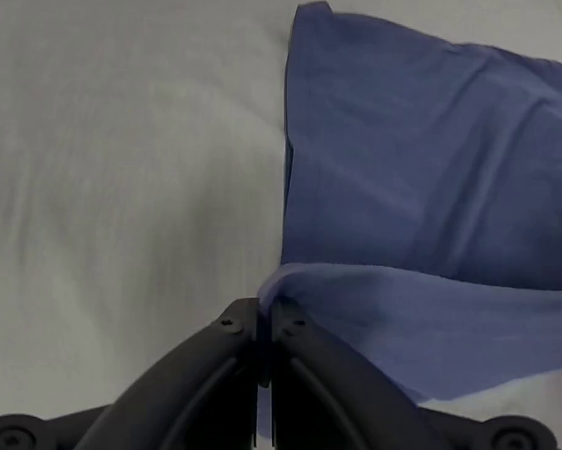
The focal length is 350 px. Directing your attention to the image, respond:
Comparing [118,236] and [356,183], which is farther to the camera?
[356,183]

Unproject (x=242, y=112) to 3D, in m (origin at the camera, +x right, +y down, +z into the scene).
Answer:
(-0.031, -0.090, 0.270)

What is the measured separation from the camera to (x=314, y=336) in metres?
0.091

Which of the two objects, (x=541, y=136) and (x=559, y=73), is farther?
(x=559, y=73)

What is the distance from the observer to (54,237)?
0.679 feet

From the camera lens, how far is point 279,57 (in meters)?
0.304

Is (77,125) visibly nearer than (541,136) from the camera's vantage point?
Yes

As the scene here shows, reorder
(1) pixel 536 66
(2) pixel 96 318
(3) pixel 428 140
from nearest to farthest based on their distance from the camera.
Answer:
(2) pixel 96 318 → (3) pixel 428 140 → (1) pixel 536 66

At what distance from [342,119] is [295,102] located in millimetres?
43

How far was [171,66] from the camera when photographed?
0.280 metres

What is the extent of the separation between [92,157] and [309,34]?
0.244 m

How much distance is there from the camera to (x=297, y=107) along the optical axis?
0.915 feet

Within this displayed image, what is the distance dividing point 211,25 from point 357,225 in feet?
0.811

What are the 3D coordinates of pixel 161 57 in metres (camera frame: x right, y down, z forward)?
(-0.111, -0.151, 0.283)

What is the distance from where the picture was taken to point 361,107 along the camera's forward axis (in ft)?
0.959

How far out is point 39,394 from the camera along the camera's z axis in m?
0.171

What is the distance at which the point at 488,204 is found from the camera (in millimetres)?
271

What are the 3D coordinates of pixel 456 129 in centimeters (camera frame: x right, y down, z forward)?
(17.0, -8.5, 30.2)

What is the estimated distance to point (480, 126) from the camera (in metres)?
0.309

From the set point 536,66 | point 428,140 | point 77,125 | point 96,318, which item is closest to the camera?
point 96,318

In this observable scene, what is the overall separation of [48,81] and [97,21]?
0.097m

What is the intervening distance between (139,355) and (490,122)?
36.9 centimetres

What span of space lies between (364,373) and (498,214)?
26.0cm
